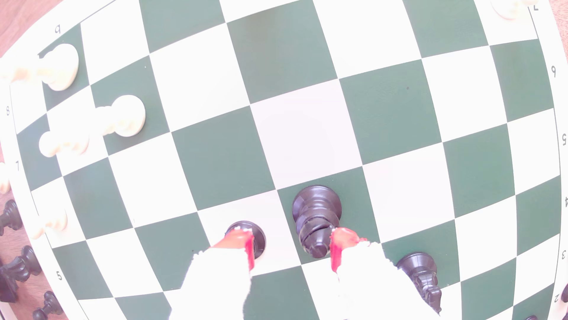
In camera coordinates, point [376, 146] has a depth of 15 cm.
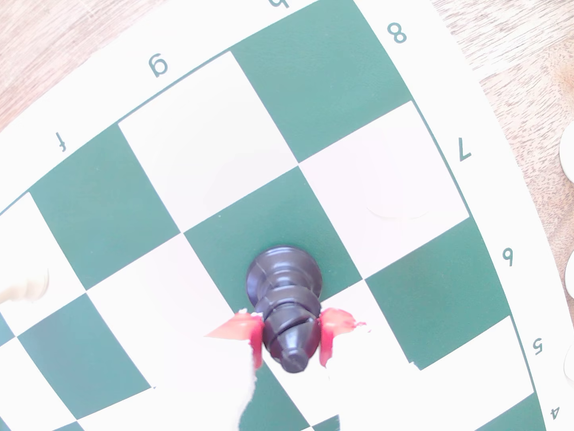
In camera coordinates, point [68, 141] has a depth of 13 cm.
